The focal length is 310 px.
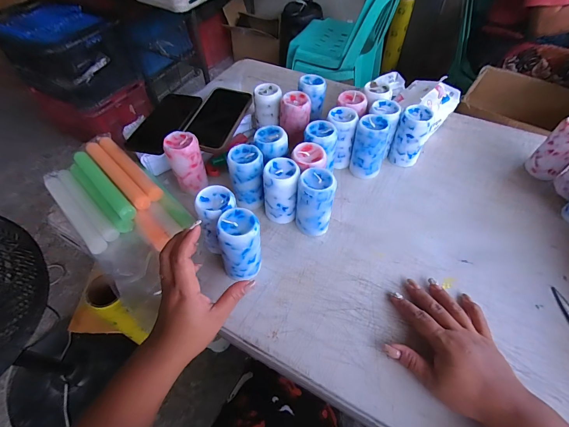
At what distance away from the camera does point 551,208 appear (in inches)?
19.25

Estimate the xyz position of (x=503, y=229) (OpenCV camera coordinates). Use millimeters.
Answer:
(332, 24, 470)

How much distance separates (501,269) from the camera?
1.408 feet

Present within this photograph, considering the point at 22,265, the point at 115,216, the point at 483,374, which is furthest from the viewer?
the point at 22,265

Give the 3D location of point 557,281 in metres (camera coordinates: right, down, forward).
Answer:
(0.364, 0.091, 0.413)

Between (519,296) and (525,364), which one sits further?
(519,296)

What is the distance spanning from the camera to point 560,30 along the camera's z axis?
101.4 cm

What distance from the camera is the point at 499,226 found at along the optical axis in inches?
18.68

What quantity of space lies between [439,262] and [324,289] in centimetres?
17.1

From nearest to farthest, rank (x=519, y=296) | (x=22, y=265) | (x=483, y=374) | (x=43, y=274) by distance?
(x=483, y=374) → (x=519, y=296) → (x=22, y=265) → (x=43, y=274)

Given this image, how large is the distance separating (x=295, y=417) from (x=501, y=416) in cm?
26.2

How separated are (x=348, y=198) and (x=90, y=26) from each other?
1.381 meters

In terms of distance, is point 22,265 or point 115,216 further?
point 22,265

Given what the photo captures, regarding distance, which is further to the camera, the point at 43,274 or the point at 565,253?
the point at 43,274

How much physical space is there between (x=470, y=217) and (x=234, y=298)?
0.388 meters

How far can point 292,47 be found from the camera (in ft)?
4.699

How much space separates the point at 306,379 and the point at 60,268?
4.327 feet

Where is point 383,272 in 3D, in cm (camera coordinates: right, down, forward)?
(13.5, 8.0, 42.6)

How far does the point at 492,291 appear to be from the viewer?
407 millimetres

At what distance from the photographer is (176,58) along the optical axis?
1488 mm

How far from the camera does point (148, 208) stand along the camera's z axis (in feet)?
1.554

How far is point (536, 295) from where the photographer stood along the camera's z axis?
40.3cm

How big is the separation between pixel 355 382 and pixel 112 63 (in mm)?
1630
